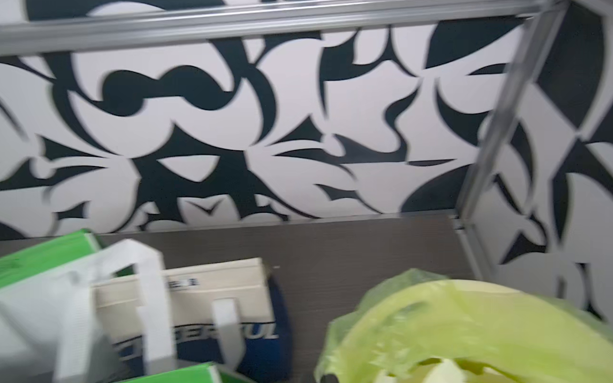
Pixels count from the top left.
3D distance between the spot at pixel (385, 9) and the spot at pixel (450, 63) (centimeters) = 14.5
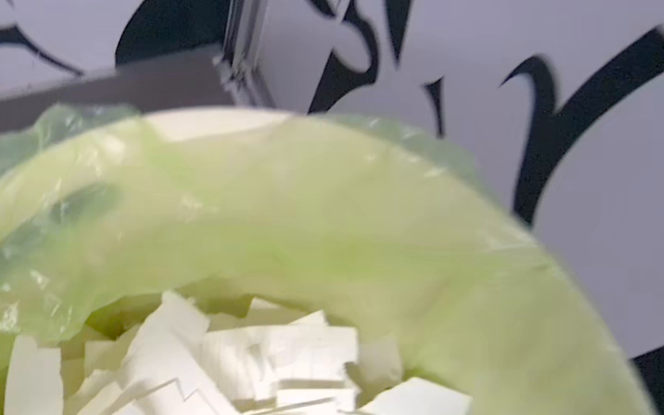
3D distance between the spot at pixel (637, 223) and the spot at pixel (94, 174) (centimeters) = 29.4
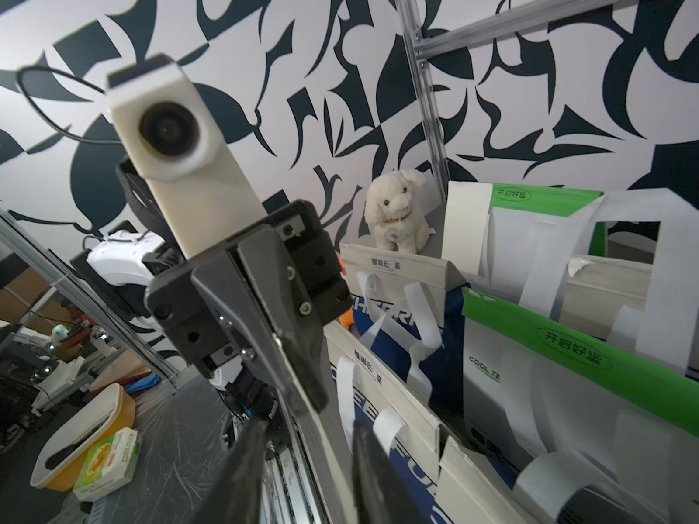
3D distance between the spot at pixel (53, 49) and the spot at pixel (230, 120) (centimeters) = 33.0
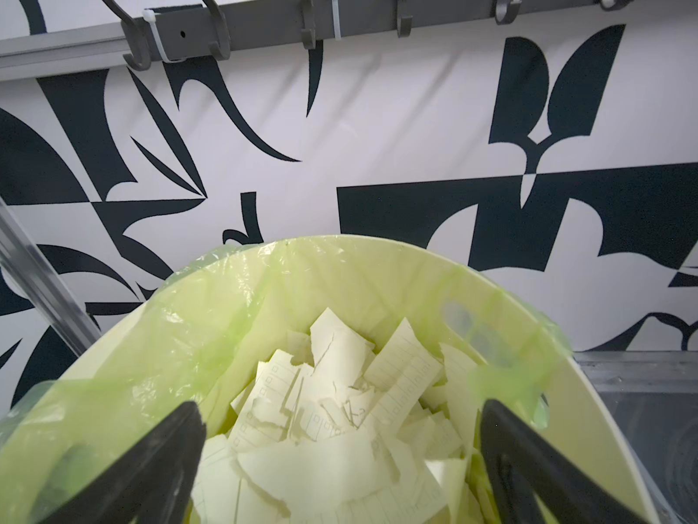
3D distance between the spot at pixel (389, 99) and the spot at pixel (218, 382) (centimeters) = 29.0
